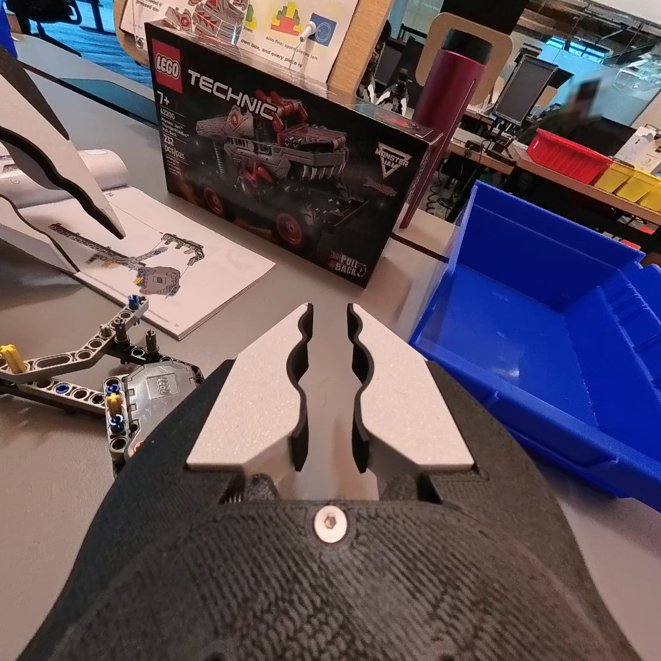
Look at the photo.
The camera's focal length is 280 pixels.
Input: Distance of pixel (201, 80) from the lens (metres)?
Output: About 0.24 metres.
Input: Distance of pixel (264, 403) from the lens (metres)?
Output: About 0.08 metres.
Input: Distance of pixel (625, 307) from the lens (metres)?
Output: About 0.30 metres.
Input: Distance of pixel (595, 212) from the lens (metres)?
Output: About 1.37 metres.
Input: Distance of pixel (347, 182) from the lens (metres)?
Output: About 0.24 metres.
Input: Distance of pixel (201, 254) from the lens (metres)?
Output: About 0.27 metres.
